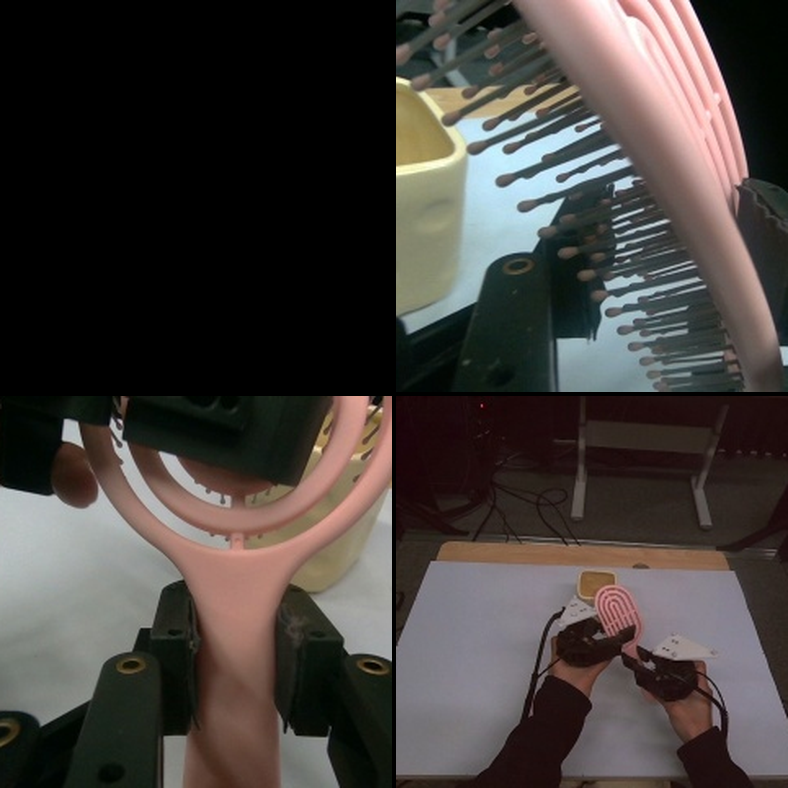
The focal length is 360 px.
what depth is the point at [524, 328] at Approx. 0.059 m.
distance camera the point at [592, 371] Approx. 0.225 m.
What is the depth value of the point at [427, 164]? Approx. 0.165 m.
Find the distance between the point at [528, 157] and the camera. Approx. 0.375 m.
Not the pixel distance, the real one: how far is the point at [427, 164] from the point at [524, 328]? Approx. 0.126 m.
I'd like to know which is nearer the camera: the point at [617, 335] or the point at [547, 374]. The point at [547, 374].
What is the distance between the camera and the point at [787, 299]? Approx. 0.072 m.
